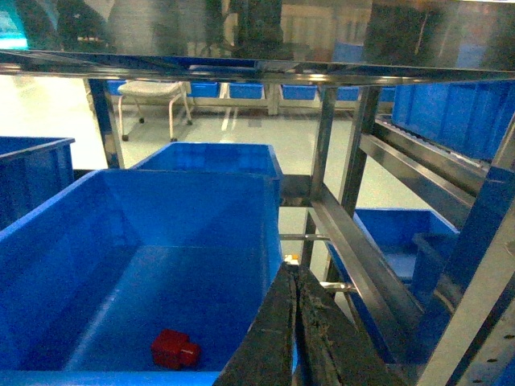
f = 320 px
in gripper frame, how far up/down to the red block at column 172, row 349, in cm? You'd move 28.4 cm down.
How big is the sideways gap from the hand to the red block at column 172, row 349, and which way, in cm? My estimate is 12.1 cm left.
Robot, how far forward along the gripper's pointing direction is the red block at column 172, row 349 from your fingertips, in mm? 169 mm forward.
